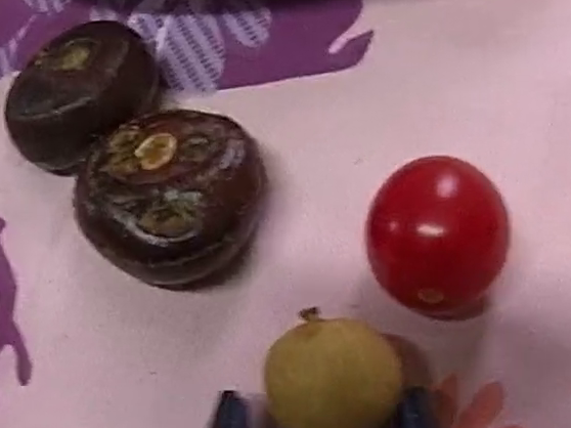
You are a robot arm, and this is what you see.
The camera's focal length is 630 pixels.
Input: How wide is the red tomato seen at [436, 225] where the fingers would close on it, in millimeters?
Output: 29 millimeters.
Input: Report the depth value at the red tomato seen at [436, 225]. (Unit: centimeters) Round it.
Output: 12 centimeters.
